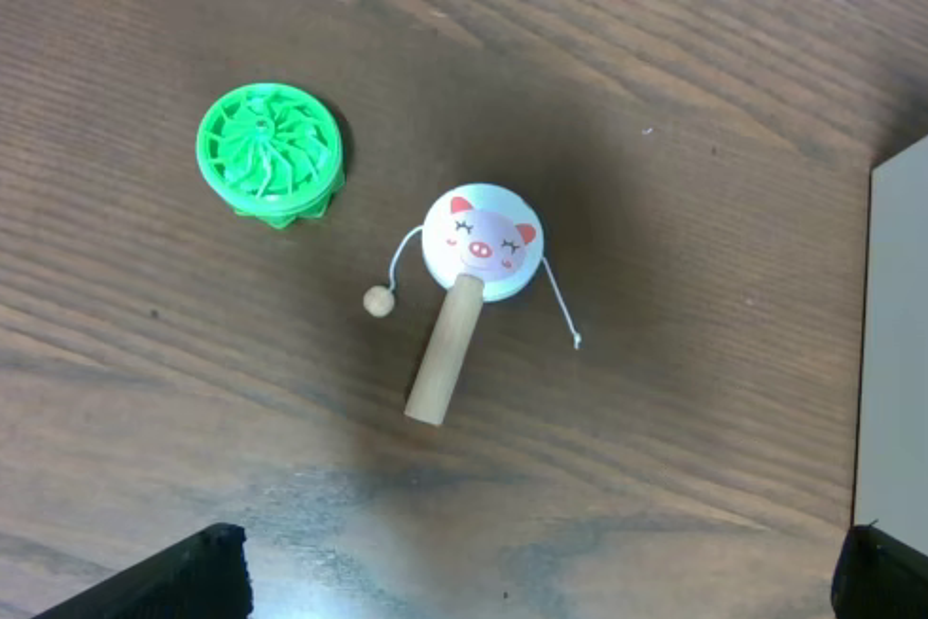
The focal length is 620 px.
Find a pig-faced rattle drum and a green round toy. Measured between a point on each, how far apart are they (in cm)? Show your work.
Pig-faced rattle drum: at (483, 239), depth ≈ 25.1 cm
Green round toy: at (269, 141), depth ≈ 22.6 cm
Difference across the image ≈ 8.4 cm
Depth difference = 25.1 − 22.6 = 2.5 cm
Straight-line distance = √(difference across the image² + depth difference²) = √(8.4² + 2.5²) = 8.8 cm
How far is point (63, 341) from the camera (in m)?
0.225
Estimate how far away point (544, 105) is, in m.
0.280
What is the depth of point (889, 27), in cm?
32.7
